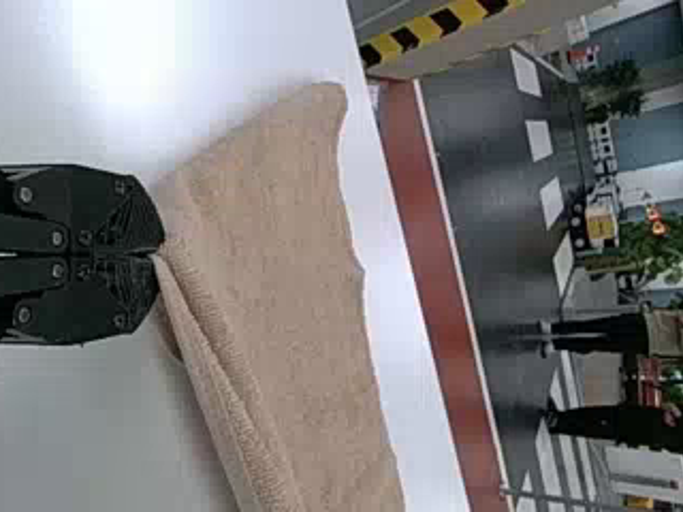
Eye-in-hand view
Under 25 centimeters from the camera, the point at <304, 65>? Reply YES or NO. NO.
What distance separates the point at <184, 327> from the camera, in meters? The depth is 0.283 meters.
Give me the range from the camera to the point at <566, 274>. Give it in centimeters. It's about 721.6 centimeters away.
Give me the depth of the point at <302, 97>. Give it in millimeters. Looks like 414 millimeters.
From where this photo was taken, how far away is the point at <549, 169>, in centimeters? Its depth is about 728.3 centimeters.
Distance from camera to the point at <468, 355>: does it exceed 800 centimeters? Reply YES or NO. NO.
